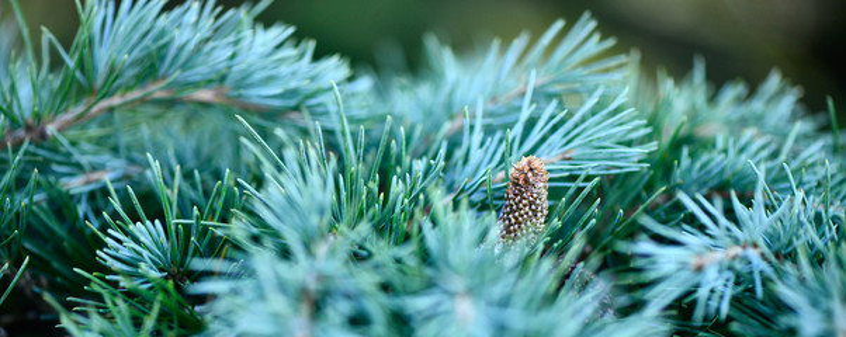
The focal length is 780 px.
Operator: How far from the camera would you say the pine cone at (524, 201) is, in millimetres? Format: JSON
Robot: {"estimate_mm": 270}
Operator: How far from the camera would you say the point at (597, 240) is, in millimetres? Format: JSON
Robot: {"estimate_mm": 326}
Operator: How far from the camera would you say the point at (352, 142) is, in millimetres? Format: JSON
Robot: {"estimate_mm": 303}
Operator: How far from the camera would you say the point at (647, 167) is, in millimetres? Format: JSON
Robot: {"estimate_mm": 341}
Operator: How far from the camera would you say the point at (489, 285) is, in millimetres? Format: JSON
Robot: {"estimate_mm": 223}
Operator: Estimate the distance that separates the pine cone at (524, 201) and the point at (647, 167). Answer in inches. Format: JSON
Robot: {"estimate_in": 3.8}
